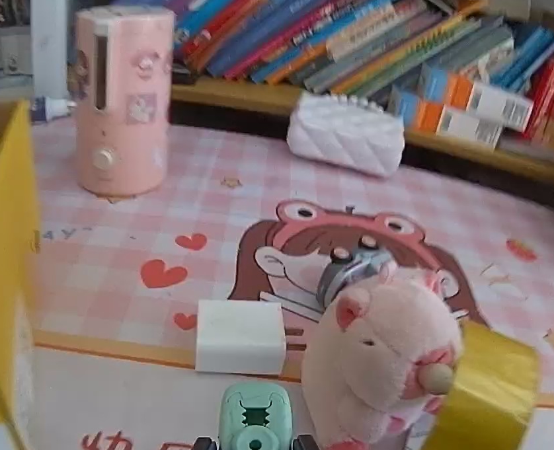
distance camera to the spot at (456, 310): 36 centimetres
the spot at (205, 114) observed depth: 60 centimetres
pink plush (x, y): (380, 356)
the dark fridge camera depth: No dark fridge visible
